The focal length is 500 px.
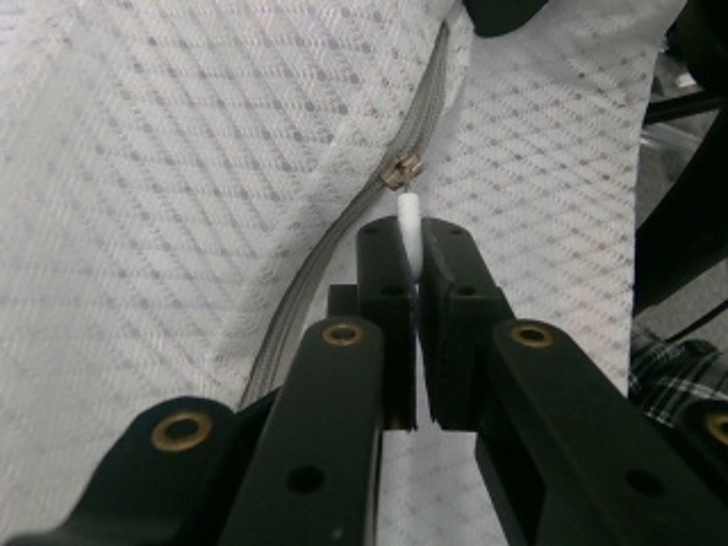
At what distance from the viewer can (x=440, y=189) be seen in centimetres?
17.7

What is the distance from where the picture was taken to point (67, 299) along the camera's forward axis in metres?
0.13

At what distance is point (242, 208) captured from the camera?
14.9 centimetres

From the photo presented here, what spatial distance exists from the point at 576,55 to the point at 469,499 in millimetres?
163

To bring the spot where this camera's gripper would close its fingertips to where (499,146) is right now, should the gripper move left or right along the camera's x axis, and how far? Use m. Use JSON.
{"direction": "right", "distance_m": 0.038}

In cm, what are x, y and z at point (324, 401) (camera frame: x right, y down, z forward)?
(-0.5, 1.6, 6.3)

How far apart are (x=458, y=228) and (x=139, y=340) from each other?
89 millimetres

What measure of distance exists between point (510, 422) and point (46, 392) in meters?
0.11

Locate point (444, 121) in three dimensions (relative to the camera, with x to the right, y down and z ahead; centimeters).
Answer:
(3.0, -5.7, 18.5)

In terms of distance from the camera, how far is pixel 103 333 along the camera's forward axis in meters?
0.13

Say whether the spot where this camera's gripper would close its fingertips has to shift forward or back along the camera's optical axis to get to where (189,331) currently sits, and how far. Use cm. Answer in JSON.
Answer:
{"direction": "forward", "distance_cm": 2.6}

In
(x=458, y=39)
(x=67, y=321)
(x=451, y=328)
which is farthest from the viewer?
(x=458, y=39)

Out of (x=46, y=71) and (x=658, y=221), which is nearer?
(x=46, y=71)

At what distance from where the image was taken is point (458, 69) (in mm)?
177

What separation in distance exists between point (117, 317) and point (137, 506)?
95mm

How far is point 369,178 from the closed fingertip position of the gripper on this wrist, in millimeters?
63

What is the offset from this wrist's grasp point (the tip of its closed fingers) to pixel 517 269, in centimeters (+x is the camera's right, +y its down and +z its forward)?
(4.0, -0.3, 5.6)

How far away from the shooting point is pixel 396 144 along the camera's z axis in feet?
0.54

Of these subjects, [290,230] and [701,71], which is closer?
[290,230]

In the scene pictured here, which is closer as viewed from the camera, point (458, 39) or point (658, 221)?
point (458, 39)

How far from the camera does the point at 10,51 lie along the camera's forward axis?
15.3 cm

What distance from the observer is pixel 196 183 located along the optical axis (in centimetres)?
14.9

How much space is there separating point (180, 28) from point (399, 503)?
0.16 m

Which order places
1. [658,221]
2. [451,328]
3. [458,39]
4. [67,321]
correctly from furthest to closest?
[658,221], [458,39], [67,321], [451,328]

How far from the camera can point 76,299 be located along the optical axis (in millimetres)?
132

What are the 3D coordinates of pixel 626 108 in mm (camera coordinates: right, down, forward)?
(100, -63, 185)

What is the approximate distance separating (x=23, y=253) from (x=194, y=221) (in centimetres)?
4.3
